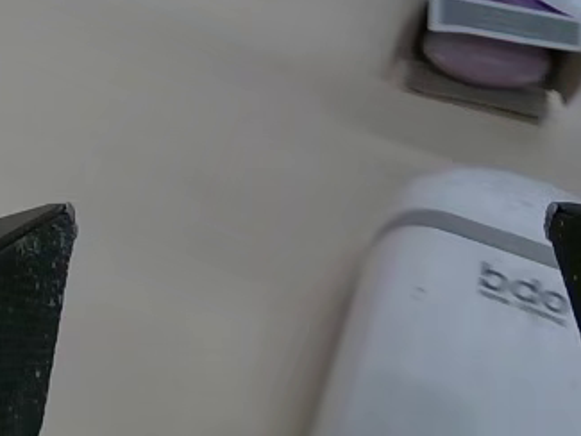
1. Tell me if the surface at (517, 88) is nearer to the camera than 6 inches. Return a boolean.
false
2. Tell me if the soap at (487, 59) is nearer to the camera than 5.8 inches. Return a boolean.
false
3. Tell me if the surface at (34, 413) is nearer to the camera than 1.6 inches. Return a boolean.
false
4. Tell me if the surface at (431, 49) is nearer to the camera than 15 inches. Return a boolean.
true
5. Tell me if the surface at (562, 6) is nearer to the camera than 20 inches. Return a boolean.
true
